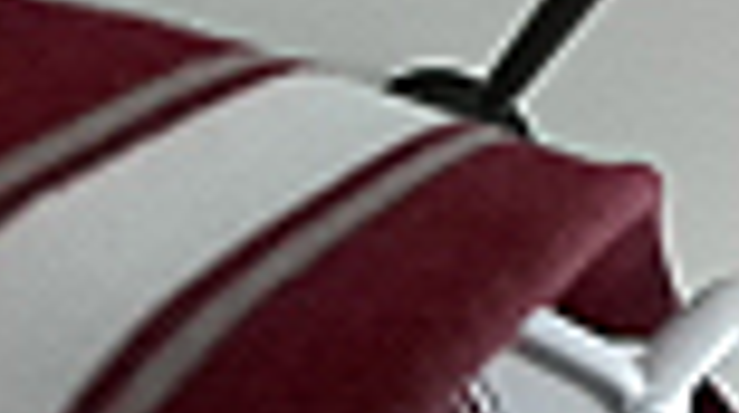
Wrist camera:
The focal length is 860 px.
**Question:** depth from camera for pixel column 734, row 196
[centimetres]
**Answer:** I'd say 23.3 cm.

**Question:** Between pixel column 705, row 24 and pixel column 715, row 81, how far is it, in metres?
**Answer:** 0.020 m

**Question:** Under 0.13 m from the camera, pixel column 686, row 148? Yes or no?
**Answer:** no

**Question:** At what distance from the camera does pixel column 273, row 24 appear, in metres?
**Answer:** Maybe 0.218 m.

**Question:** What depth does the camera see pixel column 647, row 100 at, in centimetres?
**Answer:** It's roughly 23.9 cm from the lens.

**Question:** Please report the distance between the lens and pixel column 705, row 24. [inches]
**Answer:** The depth is 10.0 in.

